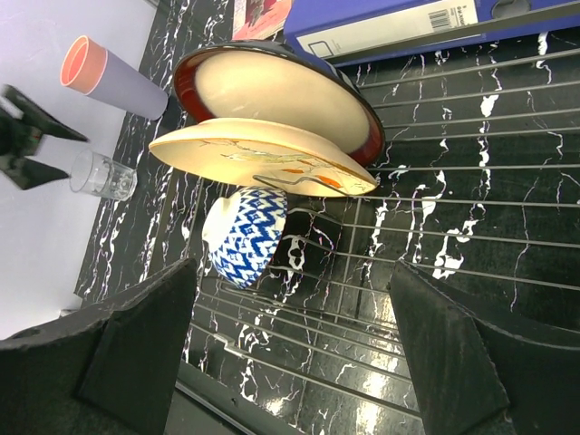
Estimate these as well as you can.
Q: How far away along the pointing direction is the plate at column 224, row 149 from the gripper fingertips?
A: 171 mm
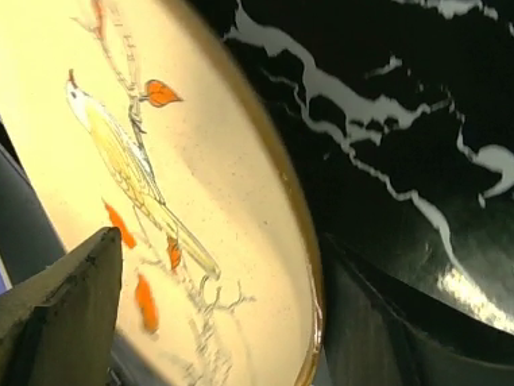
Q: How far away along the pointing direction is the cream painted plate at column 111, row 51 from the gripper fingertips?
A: 45 mm
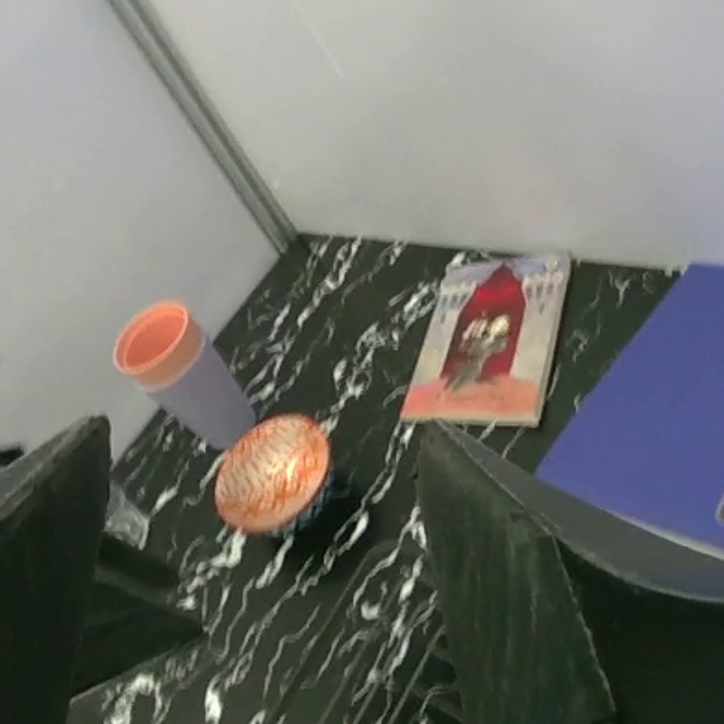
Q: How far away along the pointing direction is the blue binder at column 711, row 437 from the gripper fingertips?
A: 169 mm
